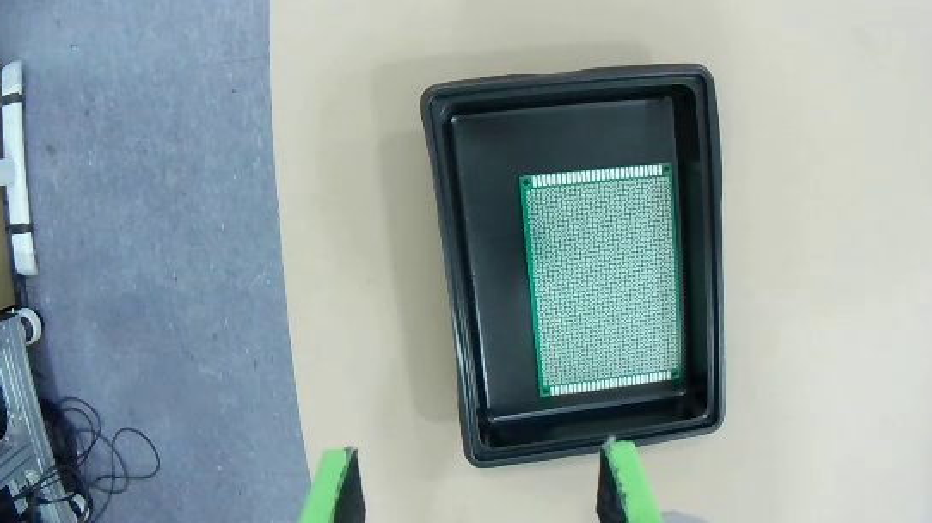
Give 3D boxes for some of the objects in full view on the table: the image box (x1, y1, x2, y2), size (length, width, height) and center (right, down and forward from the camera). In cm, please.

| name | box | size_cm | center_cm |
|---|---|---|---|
| black plastic tray | [421, 65, 724, 466] | [19.0, 13.7, 3.2] | [5.9, 0.3, 30.2] |

